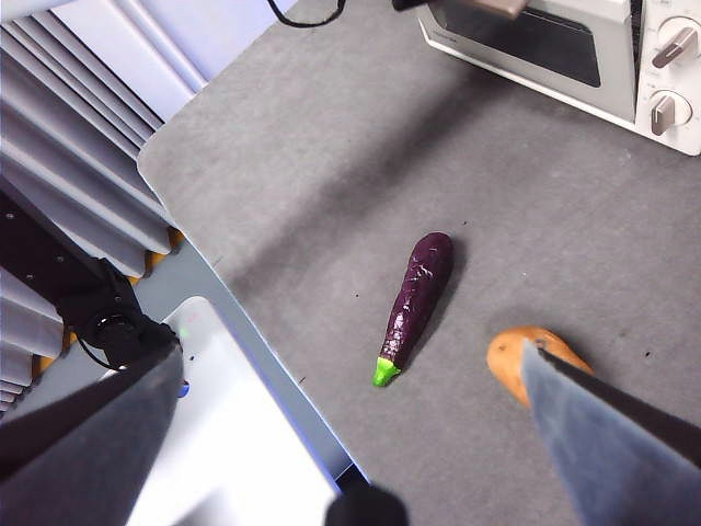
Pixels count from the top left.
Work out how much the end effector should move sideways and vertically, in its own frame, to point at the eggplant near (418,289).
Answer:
6.0 cm to the right, then 13.1 cm down
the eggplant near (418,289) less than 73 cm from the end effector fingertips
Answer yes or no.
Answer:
yes
